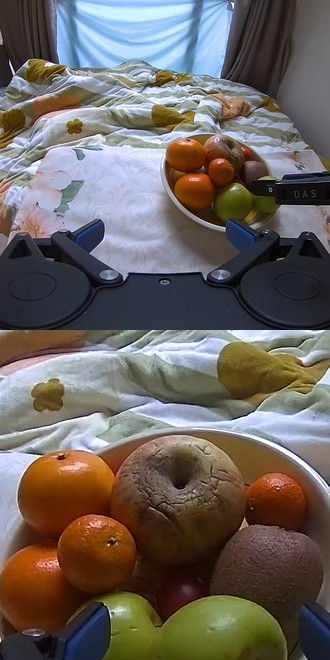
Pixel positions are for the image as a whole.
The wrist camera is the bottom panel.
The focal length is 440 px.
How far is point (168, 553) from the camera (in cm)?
20.2
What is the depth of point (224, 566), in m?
0.196
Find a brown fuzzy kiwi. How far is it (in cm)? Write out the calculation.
Pixel: (267, 563)
Opposite edges: (222, 549), (318, 591)
Size in pixels = √((318 - 222)² + (591 - 549)²) = 105 px
Actual size ≈ 4.8 cm
Depth = focal length × actual size / size in pixels = 440 × 4.8 / 105 = 20.1 cm
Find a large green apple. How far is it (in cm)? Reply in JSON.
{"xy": [218, 659], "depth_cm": 13.9}
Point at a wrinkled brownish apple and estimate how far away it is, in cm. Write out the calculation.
Pixel: (179, 498)
Opposite edges: (156, 438), (201, 562)
Size in pixels = √((201 - 156)² + (562 - 438)²) = 132 px
Actual size ≈ 6.7 cm
Depth = focal length × actual size / size in pixels = 440 × 6.7 / 132 = 22.3 cm
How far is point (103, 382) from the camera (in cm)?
67.2
